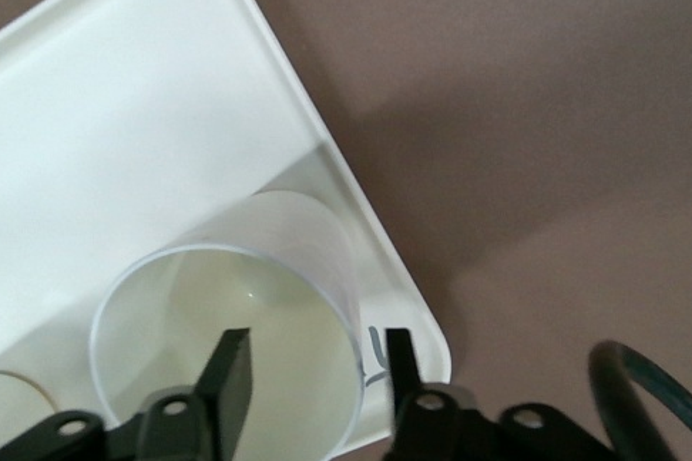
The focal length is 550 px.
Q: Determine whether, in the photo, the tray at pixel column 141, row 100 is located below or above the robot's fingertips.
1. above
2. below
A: 1
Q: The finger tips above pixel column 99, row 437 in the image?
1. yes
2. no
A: 1
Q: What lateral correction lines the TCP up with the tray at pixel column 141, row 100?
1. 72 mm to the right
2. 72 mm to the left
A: 2
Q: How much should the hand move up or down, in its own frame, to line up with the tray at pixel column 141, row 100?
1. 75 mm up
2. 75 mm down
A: 1
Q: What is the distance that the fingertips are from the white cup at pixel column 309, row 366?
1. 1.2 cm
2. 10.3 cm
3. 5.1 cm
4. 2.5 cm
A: 4
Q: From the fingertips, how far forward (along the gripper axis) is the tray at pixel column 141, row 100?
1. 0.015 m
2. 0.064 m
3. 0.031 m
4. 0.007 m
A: 2
